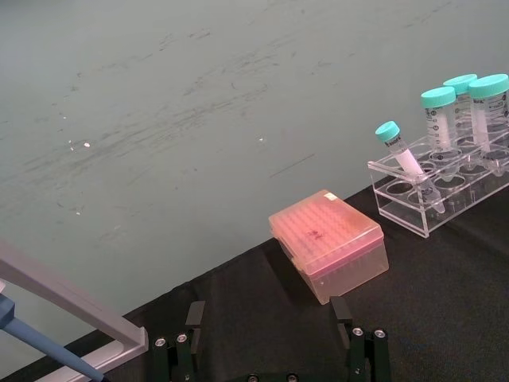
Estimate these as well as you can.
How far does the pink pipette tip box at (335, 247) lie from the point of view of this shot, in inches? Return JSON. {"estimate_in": 11.5}
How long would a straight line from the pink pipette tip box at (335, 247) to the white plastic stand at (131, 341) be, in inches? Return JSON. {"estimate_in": 9.1}
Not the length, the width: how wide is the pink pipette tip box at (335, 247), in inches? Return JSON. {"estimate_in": 3.4}
